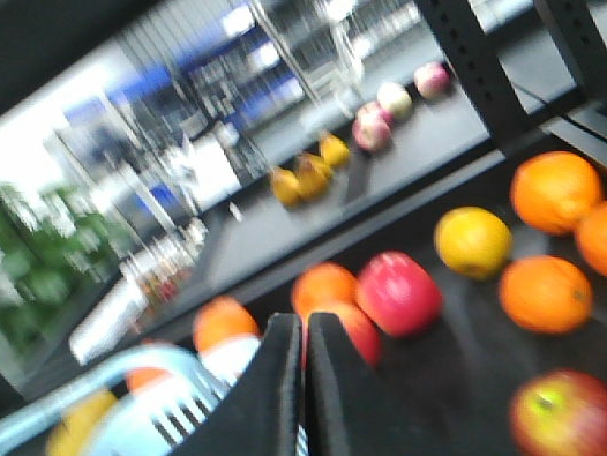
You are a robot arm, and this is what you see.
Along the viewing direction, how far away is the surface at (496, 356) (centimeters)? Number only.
57.5
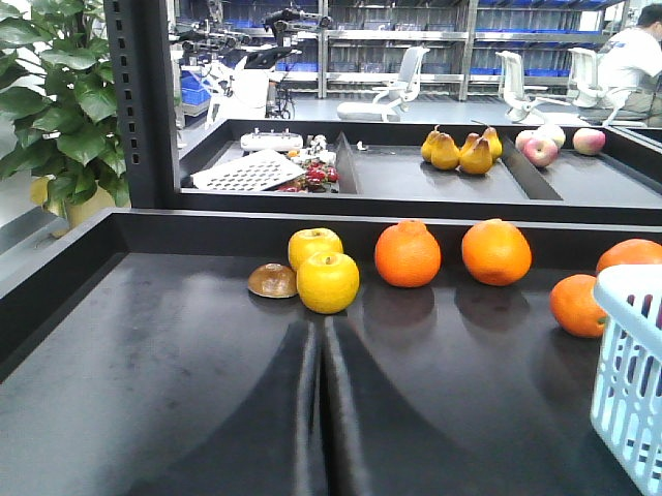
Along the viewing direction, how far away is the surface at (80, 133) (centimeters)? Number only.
216.6
